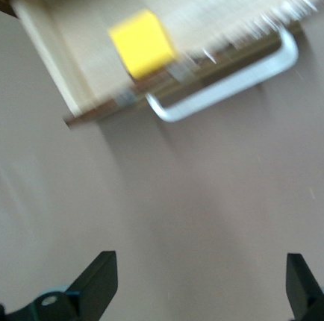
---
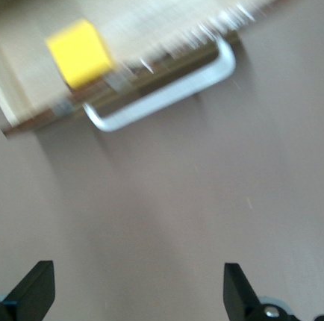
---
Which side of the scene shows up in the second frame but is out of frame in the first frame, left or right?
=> right
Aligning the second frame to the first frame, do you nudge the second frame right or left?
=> right
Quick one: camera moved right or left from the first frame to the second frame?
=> right
